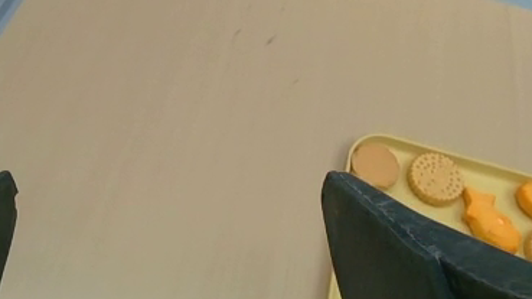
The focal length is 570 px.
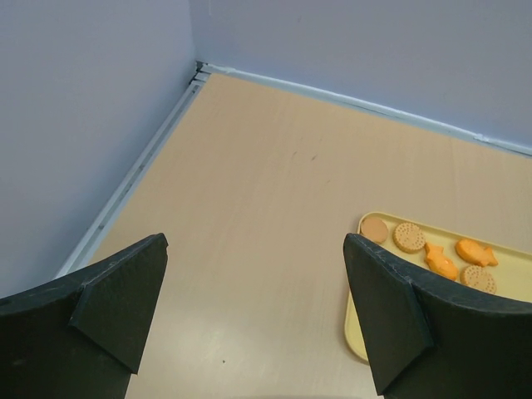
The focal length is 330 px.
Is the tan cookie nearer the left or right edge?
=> Right.
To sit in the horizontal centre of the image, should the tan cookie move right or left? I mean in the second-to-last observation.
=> Left.
